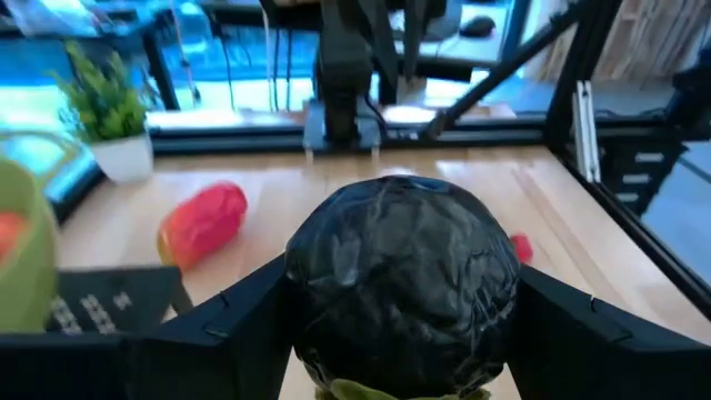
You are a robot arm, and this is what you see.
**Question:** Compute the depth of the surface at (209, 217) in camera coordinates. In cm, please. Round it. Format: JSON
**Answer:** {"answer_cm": 40}

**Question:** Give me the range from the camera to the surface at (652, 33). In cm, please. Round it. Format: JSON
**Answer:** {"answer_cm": 296}

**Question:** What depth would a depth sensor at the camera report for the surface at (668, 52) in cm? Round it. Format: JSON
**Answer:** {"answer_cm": 298}

